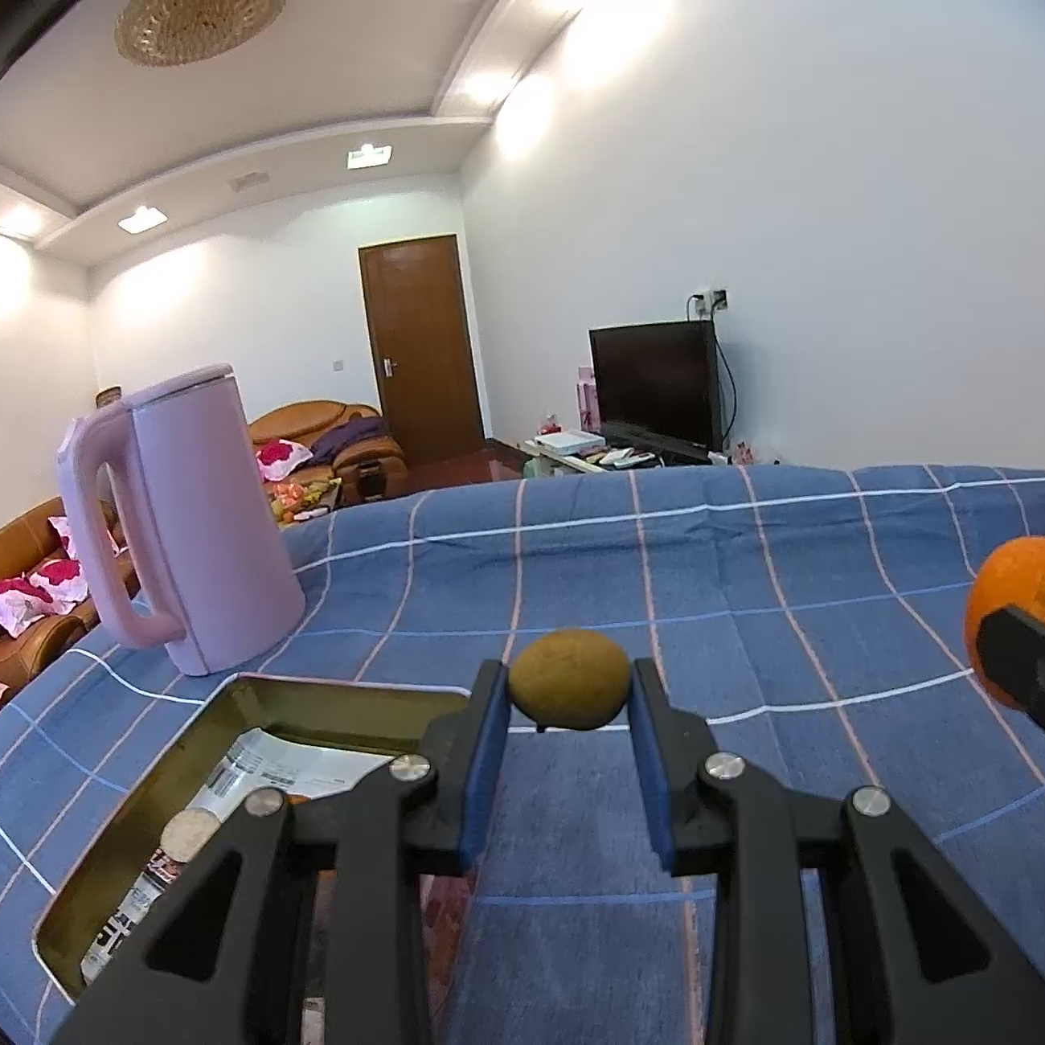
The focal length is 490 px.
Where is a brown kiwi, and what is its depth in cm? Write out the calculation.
Position in the image: (570, 679)
Edges: (507, 679), (629, 679)
Size in the image = 629 - 507 = 122 px
True size: about 2.8 cm
Distance = focal length * true size / size in the image = 490 * 2.8 / 122 = 11.2 cm
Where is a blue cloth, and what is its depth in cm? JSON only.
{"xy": [661, 563], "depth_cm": 34.0}
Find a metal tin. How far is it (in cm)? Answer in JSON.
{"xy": [259, 707], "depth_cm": 22.0}
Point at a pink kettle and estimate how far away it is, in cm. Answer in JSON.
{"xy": [186, 522], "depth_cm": 26.4}
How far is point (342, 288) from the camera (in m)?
3.398
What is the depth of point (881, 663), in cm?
23.1
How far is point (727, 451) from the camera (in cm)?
160.2
